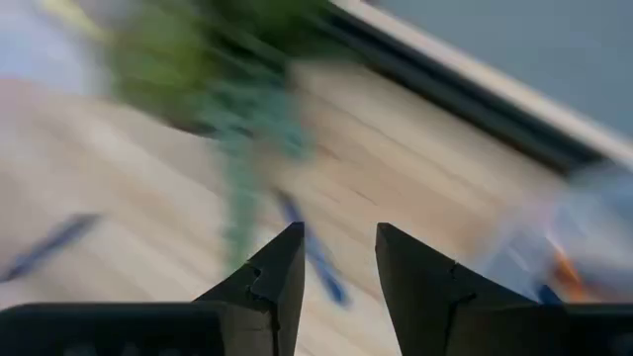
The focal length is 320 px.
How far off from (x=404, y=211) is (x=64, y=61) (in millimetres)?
282

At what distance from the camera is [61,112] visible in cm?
24.6

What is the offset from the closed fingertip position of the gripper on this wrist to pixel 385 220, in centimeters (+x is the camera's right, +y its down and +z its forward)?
(3.8, 0.9, 10.7)

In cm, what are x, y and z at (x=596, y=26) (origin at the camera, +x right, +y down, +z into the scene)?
(18.8, -10.2, 21.1)

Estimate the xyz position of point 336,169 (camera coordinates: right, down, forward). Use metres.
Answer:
(0.016, -0.007, 0.222)

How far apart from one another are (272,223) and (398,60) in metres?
0.140

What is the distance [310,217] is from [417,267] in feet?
0.491

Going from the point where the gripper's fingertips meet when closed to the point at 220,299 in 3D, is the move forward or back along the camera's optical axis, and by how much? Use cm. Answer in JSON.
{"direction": "back", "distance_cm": 5.1}

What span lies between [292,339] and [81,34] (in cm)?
28.9

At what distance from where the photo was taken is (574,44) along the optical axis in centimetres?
21.2

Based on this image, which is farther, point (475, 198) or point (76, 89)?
point (76, 89)

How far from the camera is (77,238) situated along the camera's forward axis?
0.779ft

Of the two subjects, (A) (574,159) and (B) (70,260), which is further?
(B) (70,260)

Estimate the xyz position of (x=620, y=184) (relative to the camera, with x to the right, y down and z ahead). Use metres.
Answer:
(0.183, 0.003, 0.190)

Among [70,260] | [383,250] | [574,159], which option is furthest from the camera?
[70,260]

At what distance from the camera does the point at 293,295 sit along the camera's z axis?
3.07 inches

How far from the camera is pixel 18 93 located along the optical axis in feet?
0.825

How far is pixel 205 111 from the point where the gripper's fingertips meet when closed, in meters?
0.106

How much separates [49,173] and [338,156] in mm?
221

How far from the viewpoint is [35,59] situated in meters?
0.252

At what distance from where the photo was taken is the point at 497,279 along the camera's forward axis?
20.5cm

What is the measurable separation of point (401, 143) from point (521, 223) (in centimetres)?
9.3

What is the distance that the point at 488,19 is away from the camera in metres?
0.219

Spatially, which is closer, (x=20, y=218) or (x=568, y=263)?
(x=568, y=263)

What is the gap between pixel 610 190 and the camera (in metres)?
0.194

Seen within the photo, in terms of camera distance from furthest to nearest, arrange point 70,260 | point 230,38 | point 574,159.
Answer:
point 70,260 > point 574,159 > point 230,38

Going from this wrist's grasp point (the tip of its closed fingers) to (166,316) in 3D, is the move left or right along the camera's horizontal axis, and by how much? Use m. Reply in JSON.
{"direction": "left", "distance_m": 0.026}
